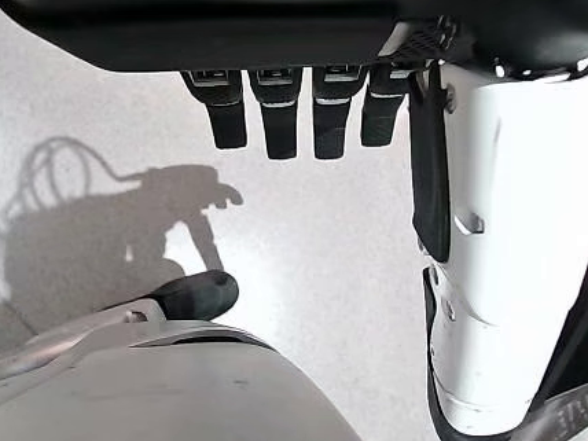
3D distance between the spot at (x=291, y=287) and the spot at (x=227, y=219) - 126mm
depth of the spot at (x=291, y=287) - 604mm
the spot at (x=579, y=394) camera depth - 617mm
